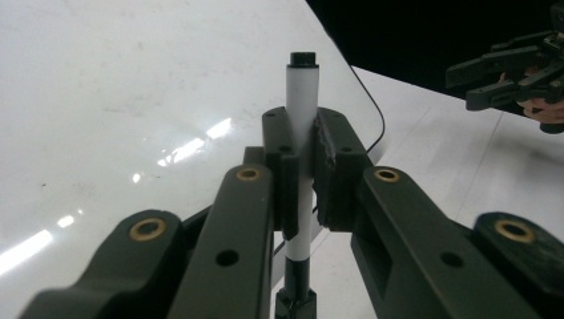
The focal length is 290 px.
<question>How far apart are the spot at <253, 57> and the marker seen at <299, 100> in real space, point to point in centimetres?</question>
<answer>19.6 centimetres</answer>
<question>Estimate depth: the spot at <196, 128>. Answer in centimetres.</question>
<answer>22.3 centimetres</answer>
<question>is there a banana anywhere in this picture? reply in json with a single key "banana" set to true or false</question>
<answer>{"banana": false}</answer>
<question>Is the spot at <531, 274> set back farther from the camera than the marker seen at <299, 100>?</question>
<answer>no</answer>
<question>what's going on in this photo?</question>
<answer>a dark robot gripper is holding a white and black marker-like stick upright over a shiny white surface, with part of another gripper and someone's fingers off to the right.</answer>
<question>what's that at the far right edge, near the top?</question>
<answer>another dark gripper, with a hand by it</answer>
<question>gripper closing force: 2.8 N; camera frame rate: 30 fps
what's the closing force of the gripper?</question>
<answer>2.8 N</answer>
